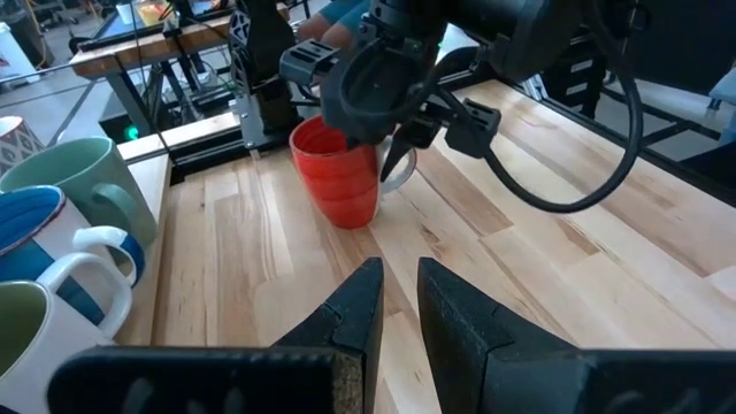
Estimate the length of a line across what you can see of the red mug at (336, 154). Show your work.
Real span ≈ 11.0 cm
Edge pixels: (301, 123), (382, 195)
Span in pixels = √((382 − 301)² + (195 − 123)²) = 108 px
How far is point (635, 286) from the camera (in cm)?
30.0
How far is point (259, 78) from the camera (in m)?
0.492
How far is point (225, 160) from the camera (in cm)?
55.1
